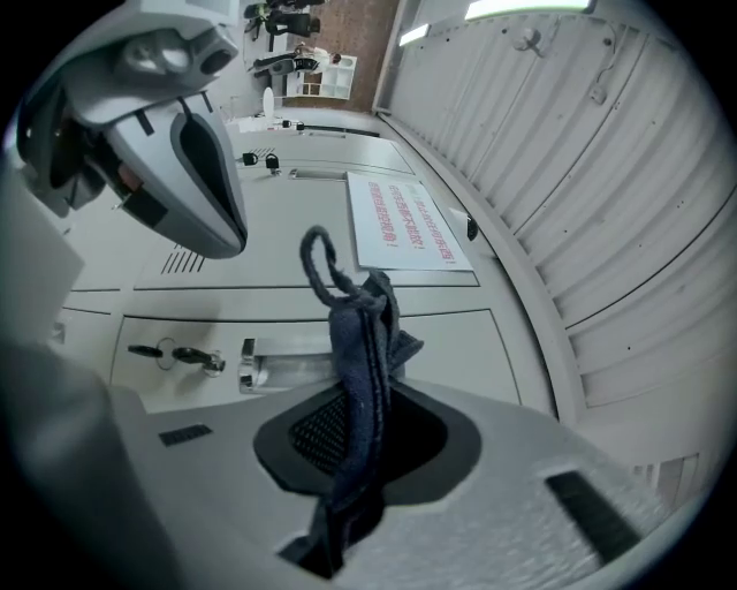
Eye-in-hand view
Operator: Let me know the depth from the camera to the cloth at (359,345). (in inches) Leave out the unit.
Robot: 3.7
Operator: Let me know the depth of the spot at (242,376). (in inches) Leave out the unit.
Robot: 4.1
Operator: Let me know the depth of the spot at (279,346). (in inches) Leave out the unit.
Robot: 4.7
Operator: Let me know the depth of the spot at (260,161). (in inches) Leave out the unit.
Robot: 10.1
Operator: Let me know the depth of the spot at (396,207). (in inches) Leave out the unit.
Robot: 9.5
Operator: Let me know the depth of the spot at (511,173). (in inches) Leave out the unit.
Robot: 36.8
